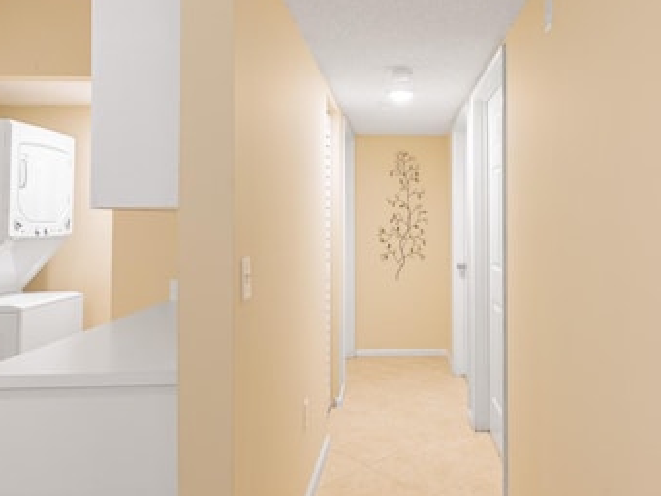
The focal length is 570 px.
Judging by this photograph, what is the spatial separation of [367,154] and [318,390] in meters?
2.87

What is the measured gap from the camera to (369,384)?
15.4ft

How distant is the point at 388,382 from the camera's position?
4.73m

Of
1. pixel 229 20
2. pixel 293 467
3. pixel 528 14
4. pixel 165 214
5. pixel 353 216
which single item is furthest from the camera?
pixel 353 216

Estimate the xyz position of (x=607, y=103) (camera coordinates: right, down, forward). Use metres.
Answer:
(0.66, -0.34, 1.27)

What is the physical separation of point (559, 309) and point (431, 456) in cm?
186

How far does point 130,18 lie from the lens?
168 cm

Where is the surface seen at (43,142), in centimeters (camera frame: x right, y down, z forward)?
(-184, -71, 401)

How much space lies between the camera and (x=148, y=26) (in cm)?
168

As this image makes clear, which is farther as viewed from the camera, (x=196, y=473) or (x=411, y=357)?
(x=411, y=357)

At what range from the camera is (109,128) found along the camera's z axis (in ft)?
5.64

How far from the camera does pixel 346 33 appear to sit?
2443 mm

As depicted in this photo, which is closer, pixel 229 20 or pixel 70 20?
pixel 229 20

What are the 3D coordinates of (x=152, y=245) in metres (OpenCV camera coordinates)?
(-0.92, -0.03, 3.22)

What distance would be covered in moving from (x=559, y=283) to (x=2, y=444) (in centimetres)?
162

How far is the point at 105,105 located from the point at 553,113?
52.8 inches

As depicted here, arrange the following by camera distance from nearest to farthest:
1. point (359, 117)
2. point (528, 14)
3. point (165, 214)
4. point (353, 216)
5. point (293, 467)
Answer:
point (528, 14), point (293, 467), point (165, 214), point (359, 117), point (353, 216)

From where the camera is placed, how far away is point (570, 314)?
5.25 ft

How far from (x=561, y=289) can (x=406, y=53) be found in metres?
1.52

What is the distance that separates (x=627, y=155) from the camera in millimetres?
1169

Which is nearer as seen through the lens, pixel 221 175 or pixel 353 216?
pixel 221 175

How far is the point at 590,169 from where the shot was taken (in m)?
1.40

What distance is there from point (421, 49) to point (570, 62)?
3.99 ft
